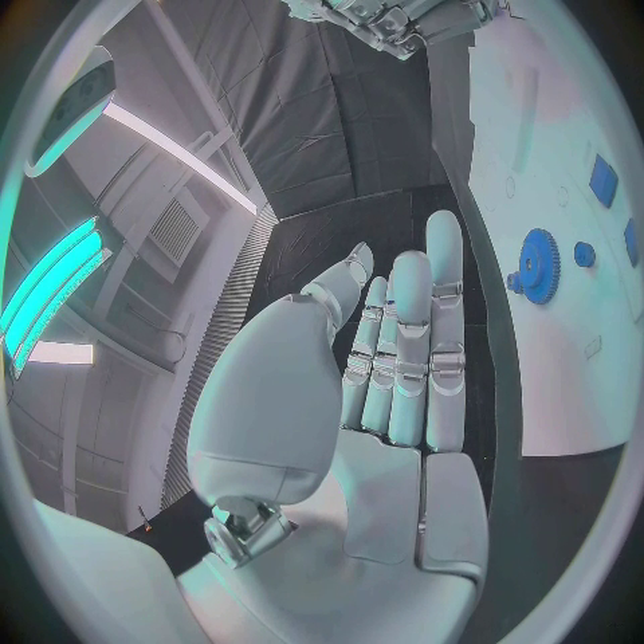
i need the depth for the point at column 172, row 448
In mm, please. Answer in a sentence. The camera is 1021 millimeters from the point at column 172, row 448.
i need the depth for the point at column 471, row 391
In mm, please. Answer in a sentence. The camera is 582 millimeters from the point at column 471, row 391.
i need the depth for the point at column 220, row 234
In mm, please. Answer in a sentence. The camera is 1946 millimeters from the point at column 220, row 234.
